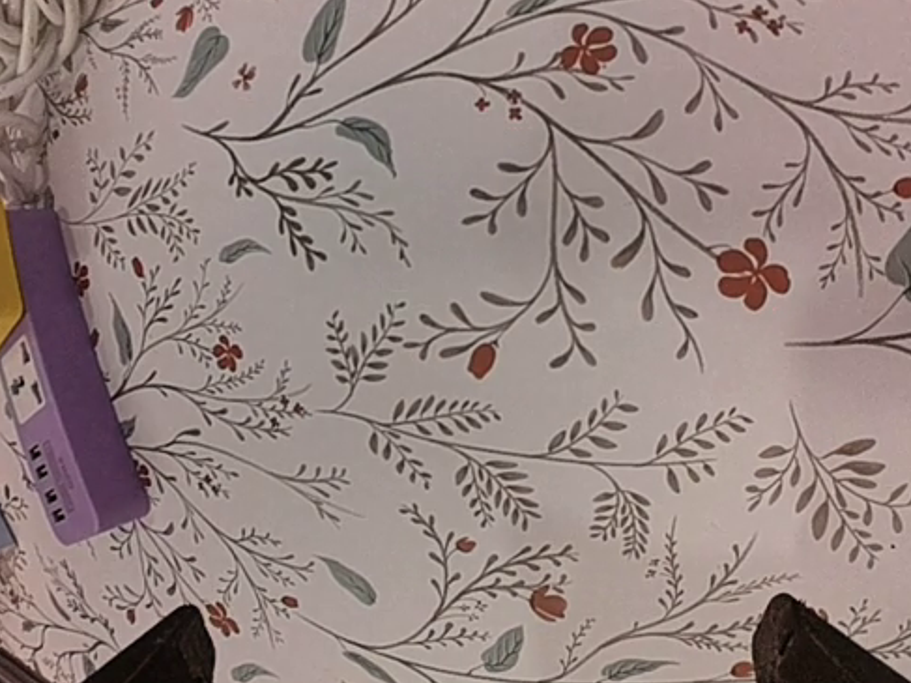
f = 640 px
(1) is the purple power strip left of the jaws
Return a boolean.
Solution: True
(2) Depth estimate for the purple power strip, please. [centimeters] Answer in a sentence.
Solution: It's about 23.3cm away.
